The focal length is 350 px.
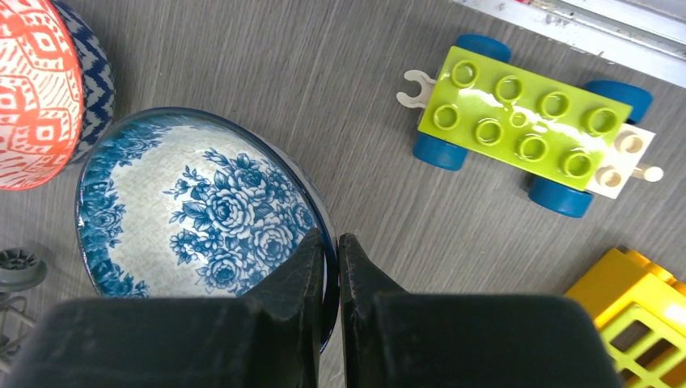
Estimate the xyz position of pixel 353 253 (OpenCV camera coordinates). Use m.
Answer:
(0.005, 0.018, 0.115)

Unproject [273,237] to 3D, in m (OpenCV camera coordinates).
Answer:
(-0.032, 0.019, 0.174)

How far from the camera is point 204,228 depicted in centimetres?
18.0

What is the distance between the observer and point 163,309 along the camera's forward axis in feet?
0.110

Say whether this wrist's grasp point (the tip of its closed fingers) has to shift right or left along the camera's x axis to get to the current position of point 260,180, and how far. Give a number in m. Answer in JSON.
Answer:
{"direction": "left", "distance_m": 0.033}

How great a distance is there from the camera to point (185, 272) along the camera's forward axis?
179 millimetres

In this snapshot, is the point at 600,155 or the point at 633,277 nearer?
the point at 600,155

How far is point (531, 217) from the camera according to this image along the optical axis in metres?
0.192

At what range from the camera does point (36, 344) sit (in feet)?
0.103

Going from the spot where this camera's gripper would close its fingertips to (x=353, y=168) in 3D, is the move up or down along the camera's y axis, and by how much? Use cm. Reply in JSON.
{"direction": "up", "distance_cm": 3.6}

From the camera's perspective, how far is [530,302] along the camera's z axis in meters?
0.034

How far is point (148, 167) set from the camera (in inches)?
6.15

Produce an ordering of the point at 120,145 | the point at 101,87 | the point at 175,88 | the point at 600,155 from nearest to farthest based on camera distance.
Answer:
the point at 600,155 → the point at 120,145 → the point at 101,87 → the point at 175,88

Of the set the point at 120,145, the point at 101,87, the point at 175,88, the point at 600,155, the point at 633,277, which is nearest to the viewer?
the point at 600,155

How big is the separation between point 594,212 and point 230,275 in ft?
0.640

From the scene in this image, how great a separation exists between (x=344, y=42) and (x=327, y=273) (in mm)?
133

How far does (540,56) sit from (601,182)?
0.227 feet

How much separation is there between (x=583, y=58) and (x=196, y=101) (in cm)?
21.6

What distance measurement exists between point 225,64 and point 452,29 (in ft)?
0.430

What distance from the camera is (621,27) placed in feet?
0.539

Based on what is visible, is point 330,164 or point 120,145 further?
point 330,164

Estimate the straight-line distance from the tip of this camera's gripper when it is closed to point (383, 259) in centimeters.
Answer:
7.6

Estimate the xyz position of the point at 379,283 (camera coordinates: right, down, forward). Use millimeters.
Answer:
(11, 22, 90)

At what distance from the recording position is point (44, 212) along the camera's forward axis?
0.878ft

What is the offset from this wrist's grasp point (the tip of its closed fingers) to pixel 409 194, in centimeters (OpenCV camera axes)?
(4.4, -2.0, 5.5)

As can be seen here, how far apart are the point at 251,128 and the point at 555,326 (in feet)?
0.673
